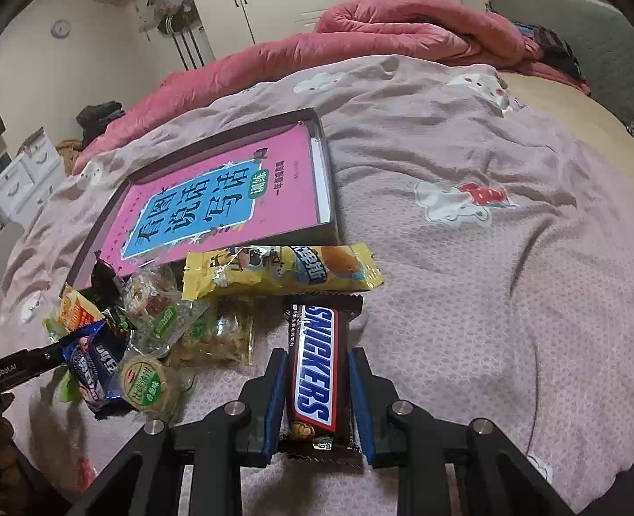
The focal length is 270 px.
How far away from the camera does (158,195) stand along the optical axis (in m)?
0.315

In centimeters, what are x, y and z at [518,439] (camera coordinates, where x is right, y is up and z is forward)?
(10.3, -8.8, 8.4)

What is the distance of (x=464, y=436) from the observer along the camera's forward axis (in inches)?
2.33

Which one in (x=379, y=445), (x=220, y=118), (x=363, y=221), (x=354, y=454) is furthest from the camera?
(x=220, y=118)

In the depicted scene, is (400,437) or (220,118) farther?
(220,118)

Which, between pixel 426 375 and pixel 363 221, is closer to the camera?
pixel 426 375

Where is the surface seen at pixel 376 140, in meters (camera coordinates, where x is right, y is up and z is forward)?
(0.058, 0.118, 0.249)

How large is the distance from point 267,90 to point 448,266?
1.465ft

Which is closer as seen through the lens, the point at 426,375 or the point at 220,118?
the point at 426,375

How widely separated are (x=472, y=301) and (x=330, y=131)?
0.247m

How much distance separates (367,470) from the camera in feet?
0.301

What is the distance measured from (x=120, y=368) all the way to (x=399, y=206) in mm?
226

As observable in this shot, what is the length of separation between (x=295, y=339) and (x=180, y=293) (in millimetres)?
76

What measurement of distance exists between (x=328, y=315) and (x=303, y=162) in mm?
189

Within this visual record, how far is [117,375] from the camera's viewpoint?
0.407 ft

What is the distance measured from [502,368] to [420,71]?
0.546 metres

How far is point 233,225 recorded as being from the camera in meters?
0.228

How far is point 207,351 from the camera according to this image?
0.142 m

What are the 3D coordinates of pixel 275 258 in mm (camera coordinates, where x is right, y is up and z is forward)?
(-23, 0, 150)

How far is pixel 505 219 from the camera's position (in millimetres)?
164

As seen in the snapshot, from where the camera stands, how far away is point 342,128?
0.936 feet

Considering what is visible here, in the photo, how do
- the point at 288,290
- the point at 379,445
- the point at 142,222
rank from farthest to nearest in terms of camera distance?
the point at 142,222 → the point at 288,290 → the point at 379,445

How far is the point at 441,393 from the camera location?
10.6 cm
